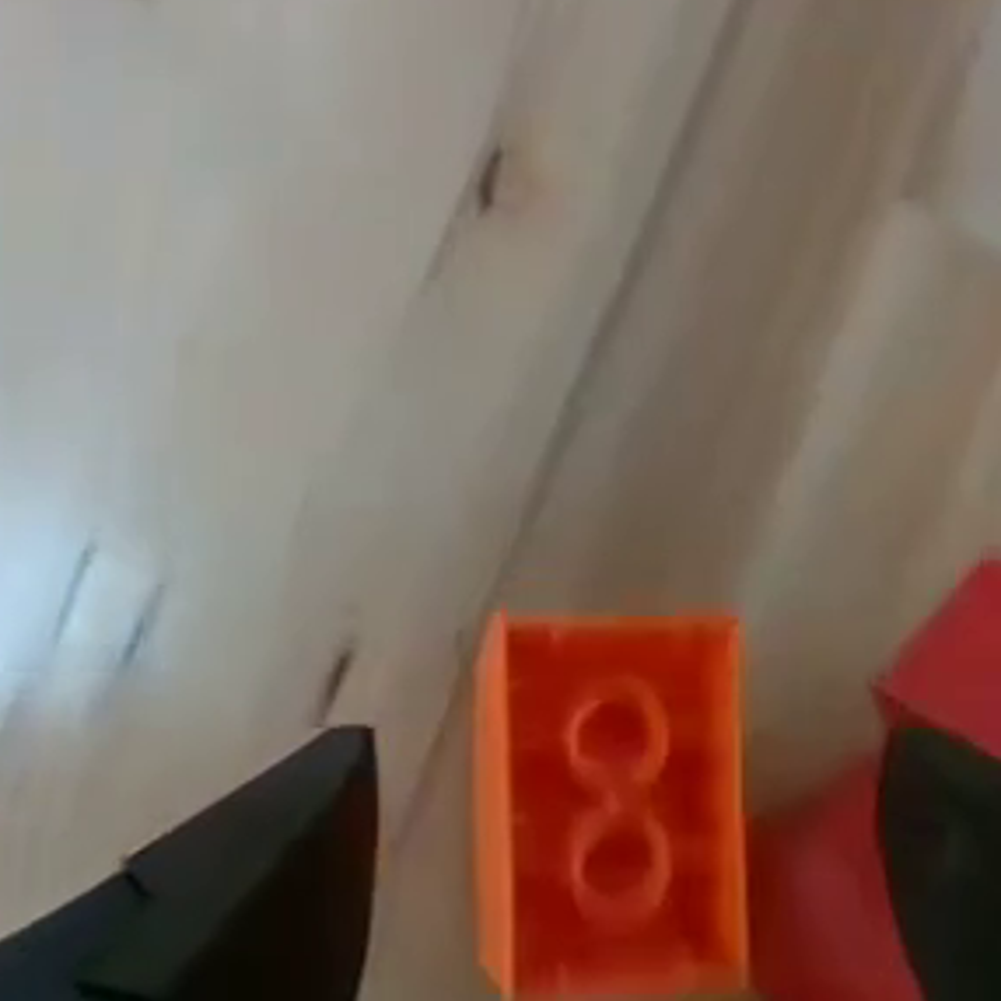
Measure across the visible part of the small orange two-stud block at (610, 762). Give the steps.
True size ≈ 4.7 cm
Edges: (610, 617), (610, 999)
Apparent size = 999 - 617 = 382 px
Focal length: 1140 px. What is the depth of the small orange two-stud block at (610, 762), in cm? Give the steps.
Distance from the camera = focal length · true size / apparent size = 1140 · 4.7 / 382 = 14.0 cm
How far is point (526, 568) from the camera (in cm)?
16.2
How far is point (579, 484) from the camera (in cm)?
16.4
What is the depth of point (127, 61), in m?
0.152
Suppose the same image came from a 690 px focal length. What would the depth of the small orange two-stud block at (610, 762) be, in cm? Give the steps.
Distance from the camera = focal length · true size / apparent size = 690 · 4.7 / 382 = 8.5 cm
